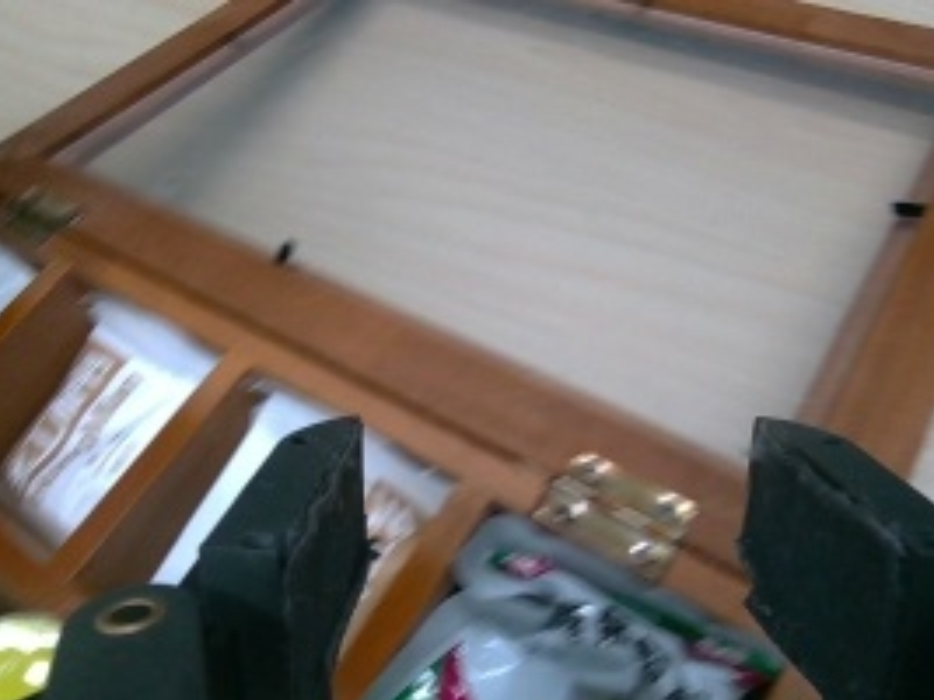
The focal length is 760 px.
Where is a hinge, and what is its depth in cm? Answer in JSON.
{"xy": [620, 509], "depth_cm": 13.4}
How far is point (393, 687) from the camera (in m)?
0.128
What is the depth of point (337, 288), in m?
0.175
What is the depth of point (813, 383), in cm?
19.7
